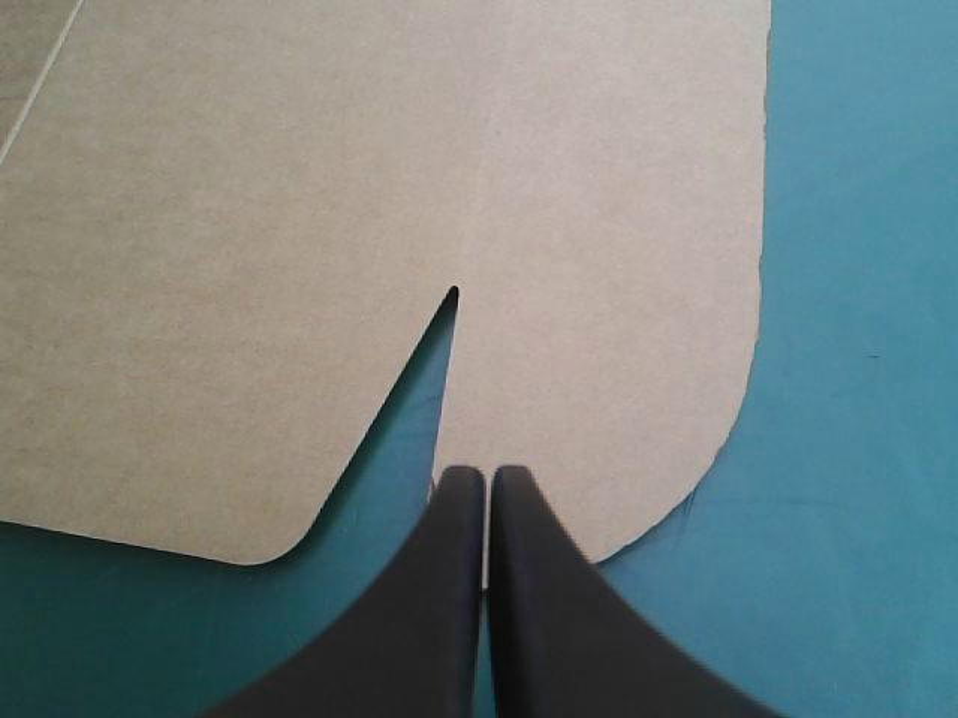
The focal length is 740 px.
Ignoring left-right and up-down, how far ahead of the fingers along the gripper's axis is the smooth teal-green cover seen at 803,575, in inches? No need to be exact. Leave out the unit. 3
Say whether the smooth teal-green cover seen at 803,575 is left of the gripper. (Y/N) N
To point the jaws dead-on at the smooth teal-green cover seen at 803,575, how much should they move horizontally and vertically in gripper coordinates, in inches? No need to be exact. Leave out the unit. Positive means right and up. 4, -3
